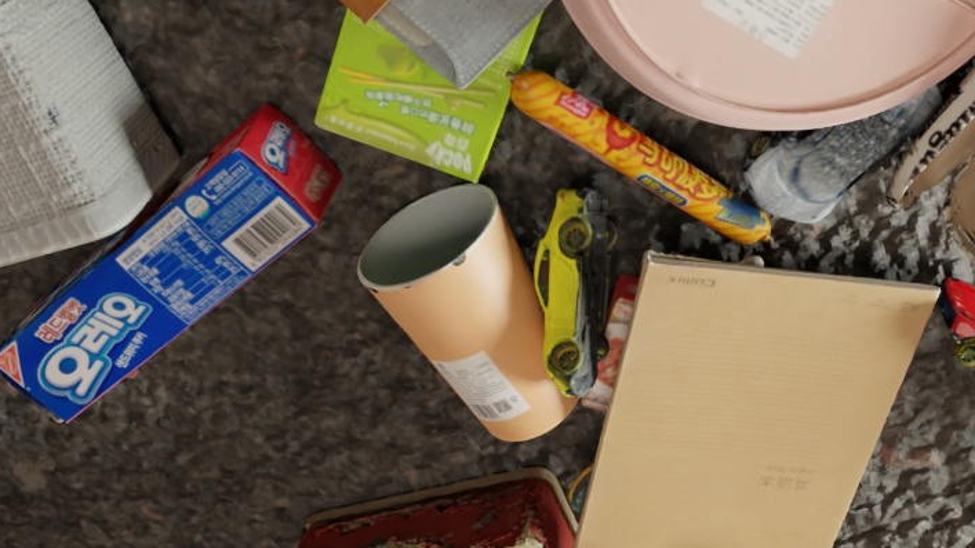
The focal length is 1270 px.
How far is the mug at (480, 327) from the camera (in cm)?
65.0
